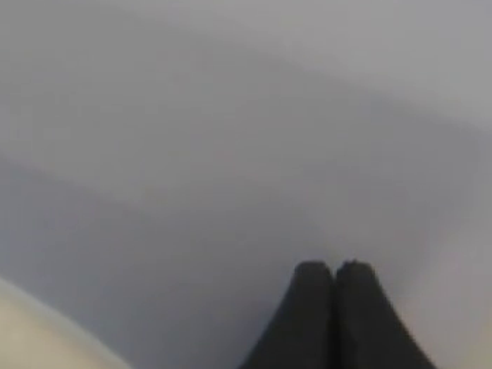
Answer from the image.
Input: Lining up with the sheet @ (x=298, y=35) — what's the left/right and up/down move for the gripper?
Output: 0.7 cm to the left, 4.0 cm up
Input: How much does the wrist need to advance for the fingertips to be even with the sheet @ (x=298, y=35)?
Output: roughly 3.9 cm
